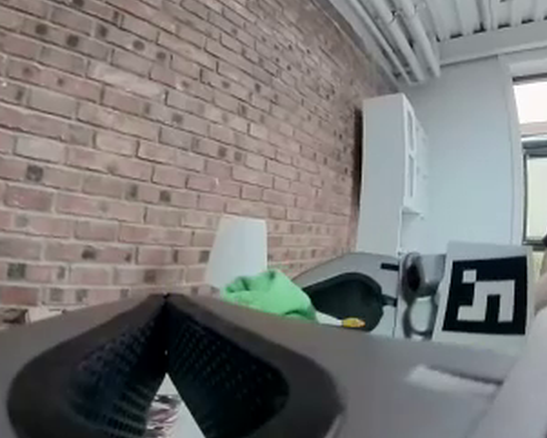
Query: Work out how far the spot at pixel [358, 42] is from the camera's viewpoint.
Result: 201.0 cm.
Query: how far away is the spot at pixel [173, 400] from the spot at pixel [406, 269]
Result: 30.1 cm.
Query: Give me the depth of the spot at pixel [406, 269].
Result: 22.6 cm.
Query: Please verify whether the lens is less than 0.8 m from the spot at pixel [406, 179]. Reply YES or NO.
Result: NO.
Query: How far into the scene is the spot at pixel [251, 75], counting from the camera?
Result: 99.3 cm.
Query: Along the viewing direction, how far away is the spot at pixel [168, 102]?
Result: 70.6 cm.
